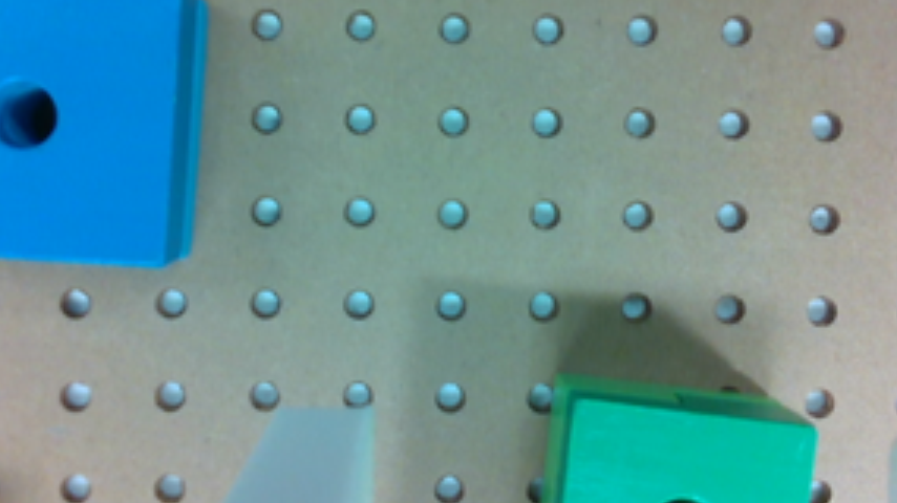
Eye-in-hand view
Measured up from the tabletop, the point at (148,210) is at 3.0 centimeters.
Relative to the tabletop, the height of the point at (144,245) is 3.0 centimeters.
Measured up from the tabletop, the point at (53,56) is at 3.0 centimeters.
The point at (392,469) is 0.0 centimeters above the tabletop.
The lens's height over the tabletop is 26.2 centimeters.
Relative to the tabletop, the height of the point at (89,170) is 3.0 centimeters.
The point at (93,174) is 3.0 centimeters above the tabletop.
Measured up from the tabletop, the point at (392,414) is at 0.0 centimeters.
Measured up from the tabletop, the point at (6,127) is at 2.4 centimeters.
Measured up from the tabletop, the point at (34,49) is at 3.0 centimeters.
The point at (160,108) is 3.0 centimeters above the tabletop.
